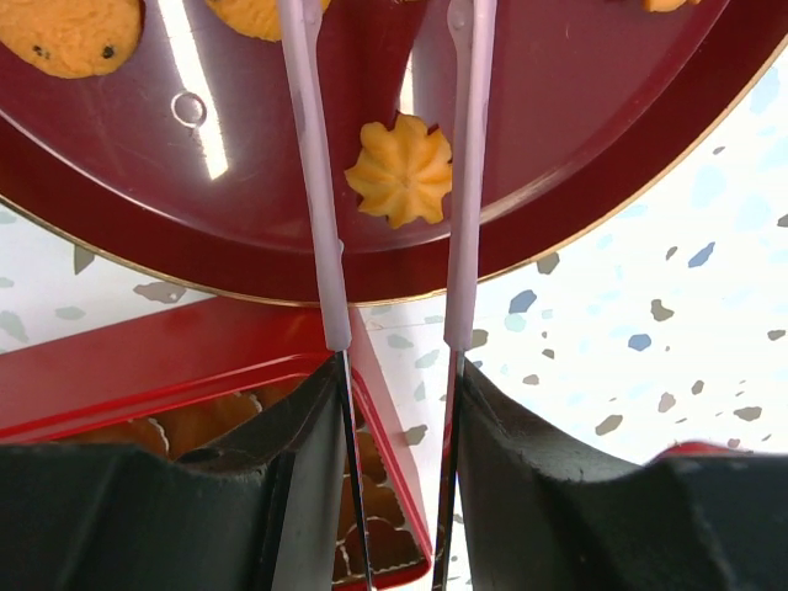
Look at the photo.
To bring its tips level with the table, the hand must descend 7.5 cm.
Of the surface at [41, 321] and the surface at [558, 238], the surface at [41, 321] is lower.
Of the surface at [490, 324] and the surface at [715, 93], the surface at [490, 324] is lower.
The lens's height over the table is 18.3 cm.
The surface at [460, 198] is 8.1 cm above the table.
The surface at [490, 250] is 1.8 cm above the table.
